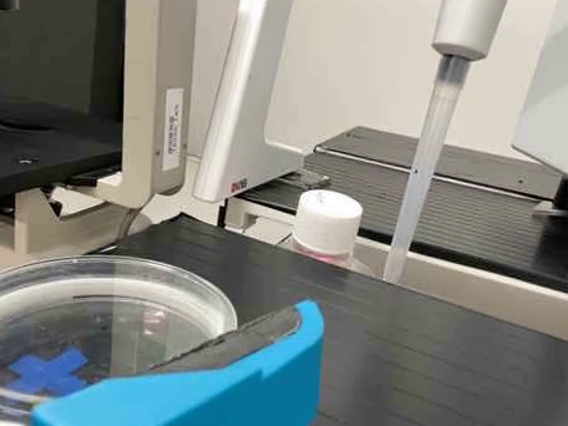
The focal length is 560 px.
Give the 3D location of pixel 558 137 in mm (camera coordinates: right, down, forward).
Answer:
(220, -60, 447)

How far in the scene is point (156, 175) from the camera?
0.334 metres

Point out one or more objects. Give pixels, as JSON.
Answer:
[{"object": "clear round dish", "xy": [179, 280]}]

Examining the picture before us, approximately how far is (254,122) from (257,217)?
63mm

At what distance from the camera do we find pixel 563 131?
442 mm

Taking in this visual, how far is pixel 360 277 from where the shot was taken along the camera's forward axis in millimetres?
289

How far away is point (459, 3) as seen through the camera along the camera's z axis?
286mm

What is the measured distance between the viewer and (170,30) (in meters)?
0.317

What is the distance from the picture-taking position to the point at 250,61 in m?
0.354

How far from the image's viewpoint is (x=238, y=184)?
1.242 ft

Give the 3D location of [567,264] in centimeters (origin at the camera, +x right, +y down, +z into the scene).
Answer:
(18.3, 3.3, 35.5)

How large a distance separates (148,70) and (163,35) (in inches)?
0.80

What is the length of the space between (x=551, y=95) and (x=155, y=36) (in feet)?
1.102

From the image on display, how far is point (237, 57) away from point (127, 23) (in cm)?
6.9

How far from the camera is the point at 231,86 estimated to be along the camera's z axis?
354 mm
